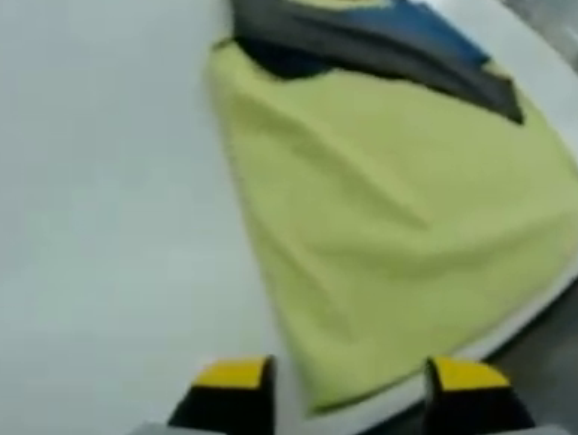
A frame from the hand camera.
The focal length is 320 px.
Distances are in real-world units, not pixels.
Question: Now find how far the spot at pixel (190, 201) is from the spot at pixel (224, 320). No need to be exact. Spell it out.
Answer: Six centimetres

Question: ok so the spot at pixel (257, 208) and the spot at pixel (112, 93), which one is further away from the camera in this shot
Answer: The spot at pixel (112, 93)

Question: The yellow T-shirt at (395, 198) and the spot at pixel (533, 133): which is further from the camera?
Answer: The spot at pixel (533, 133)

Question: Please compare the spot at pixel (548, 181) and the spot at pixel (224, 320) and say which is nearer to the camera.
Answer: The spot at pixel (224, 320)

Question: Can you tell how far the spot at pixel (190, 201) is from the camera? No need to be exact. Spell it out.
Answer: Sixteen centimetres

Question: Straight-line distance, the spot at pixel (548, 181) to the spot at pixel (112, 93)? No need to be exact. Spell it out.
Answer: Thirty-seven centimetres

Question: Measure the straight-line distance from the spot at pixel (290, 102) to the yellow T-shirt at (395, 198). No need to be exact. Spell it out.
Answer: Nine centimetres

